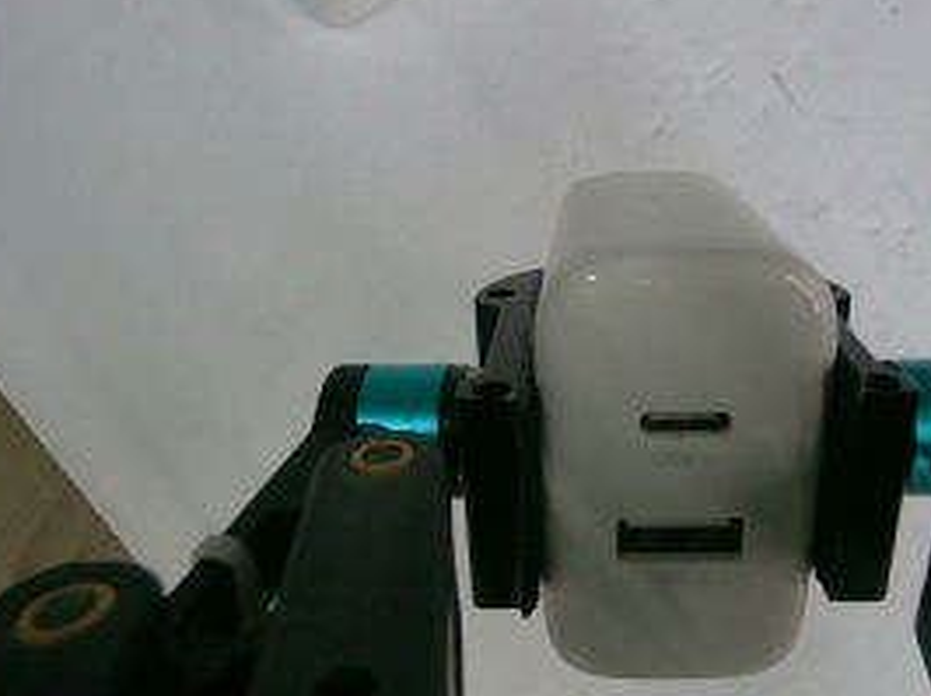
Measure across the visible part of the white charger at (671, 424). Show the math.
True size ≈ 3.2 cm
Edges: (544, 424), (820, 424)
Apparent size = 820 − 544 = 276 px
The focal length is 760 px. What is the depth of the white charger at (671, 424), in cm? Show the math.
Depth = focal length × true size / apparent size = 760 × 3.2 / 276 = 8.8 cm
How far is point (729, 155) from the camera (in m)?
0.238
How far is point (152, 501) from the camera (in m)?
0.210
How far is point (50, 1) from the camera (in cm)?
21.4
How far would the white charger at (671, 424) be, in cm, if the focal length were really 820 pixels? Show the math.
Depth = focal length × true size / apparent size = 820 × 3.2 / 276 = 9.5 cm
